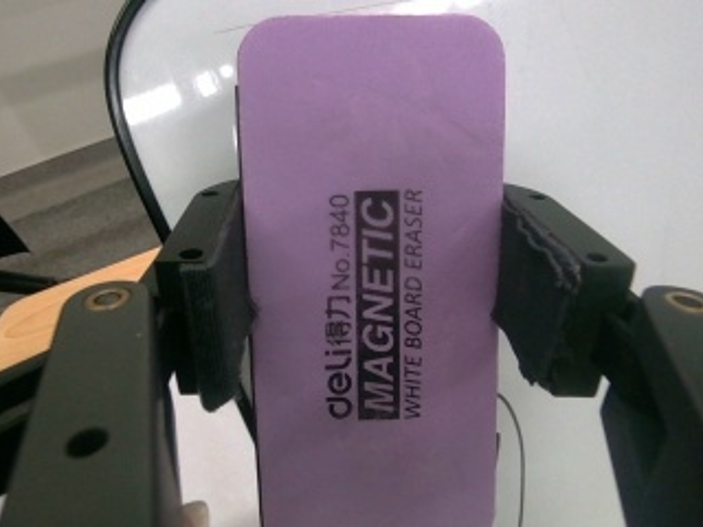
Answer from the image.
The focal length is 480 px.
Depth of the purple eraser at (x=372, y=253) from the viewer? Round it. about 10 cm
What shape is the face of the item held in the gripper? A rectangle with rounded corners
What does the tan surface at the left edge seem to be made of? It seems to be made of wood or a wood-look material.
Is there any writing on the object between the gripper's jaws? Yes, there is dark lettering printed on it.
